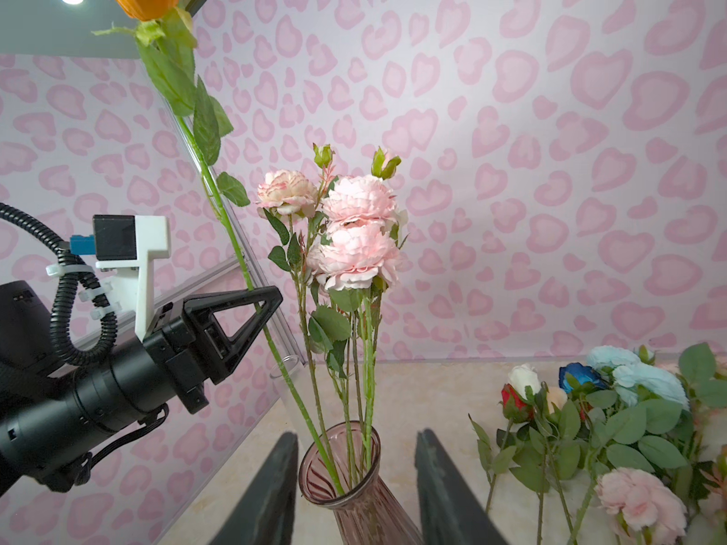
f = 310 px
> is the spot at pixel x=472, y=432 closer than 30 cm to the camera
Nope
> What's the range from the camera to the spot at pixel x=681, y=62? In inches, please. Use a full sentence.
The spot at pixel x=681, y=62 appears at a camera distance of 16.9 in.
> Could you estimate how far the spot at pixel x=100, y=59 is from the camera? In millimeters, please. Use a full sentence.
In this image, the depth of the spot at pixel x=100, y=59 is roughly 721 mm.
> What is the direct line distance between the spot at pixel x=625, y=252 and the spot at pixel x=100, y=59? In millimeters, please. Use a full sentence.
The actual distance between the spot at pixel x=625, y=252 and the spot at pixel x=100, y=59 is close to 1195 mm.
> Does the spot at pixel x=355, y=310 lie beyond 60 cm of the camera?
Nope
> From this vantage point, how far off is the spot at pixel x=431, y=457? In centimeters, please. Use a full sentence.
The spot at pixel x=431, y=457 is at a depth of 8.0 cm.
